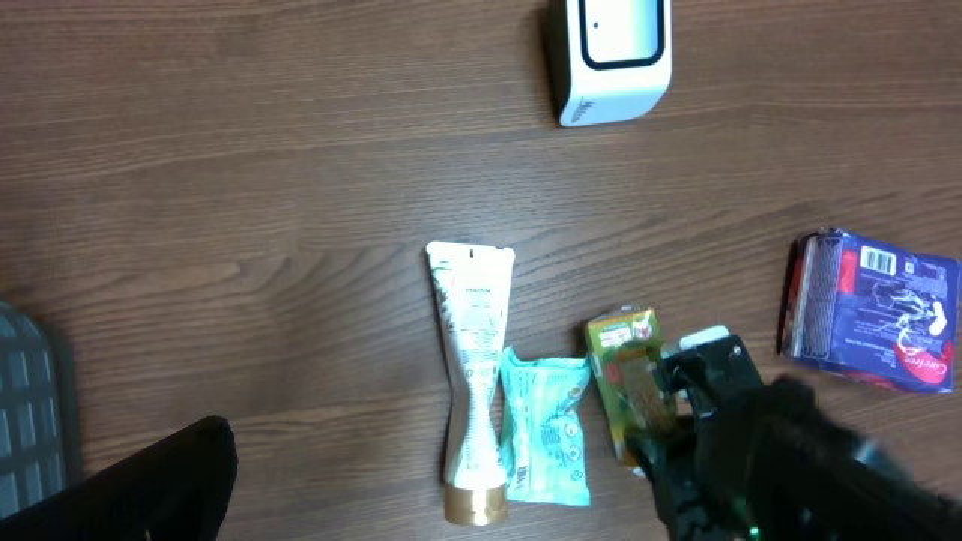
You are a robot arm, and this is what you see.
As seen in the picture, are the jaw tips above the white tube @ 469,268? no
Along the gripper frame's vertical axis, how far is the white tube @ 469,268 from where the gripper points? down: 0.097 metres
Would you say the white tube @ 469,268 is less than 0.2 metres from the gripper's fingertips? no
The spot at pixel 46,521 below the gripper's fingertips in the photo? yes
